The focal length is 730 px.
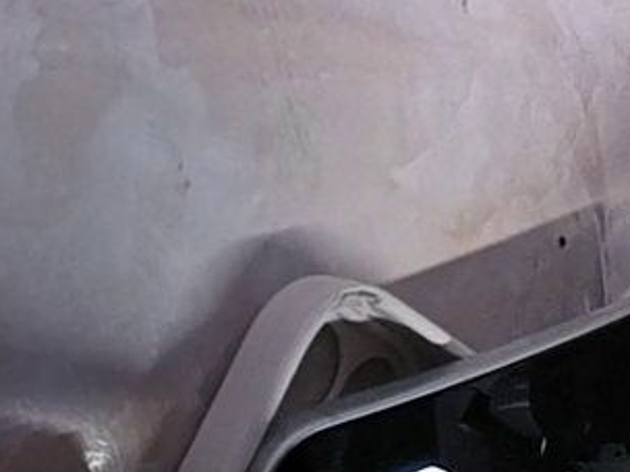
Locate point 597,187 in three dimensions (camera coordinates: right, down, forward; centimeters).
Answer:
(8.0, -1.2, 19.6)

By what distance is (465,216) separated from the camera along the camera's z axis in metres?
0.151

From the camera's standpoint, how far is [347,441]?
0.344 ft

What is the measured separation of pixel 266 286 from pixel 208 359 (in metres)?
0.015

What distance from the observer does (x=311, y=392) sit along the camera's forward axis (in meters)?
0.123

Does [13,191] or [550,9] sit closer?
[13,191]

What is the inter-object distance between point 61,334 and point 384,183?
0.214ft

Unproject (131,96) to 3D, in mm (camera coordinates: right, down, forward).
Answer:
(-25, -19, 96)

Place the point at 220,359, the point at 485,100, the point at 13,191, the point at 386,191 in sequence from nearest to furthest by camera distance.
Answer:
the point at 13,191, the point at 220,359, the point at 386,191, the point at 485,100

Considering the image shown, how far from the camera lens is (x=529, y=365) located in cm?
13.2

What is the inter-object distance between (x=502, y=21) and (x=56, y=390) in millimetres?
122

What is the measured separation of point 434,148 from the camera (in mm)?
142

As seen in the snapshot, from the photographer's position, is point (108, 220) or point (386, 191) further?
point (386, 191)

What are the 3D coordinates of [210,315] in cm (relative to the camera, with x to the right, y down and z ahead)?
(-1.5, 1.2, 10.8)

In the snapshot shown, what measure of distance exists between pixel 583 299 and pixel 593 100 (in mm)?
55

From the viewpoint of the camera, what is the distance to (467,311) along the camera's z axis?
0.508 ft

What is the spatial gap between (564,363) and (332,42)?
7.6 centimetres

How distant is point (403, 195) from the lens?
0.137 metres

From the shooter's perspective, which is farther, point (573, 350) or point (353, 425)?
point (573, 350)

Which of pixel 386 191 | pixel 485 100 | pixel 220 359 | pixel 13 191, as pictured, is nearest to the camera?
pixel 13 191

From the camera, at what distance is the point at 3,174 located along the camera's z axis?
0.084 meters

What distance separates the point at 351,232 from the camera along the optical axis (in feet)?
0.419
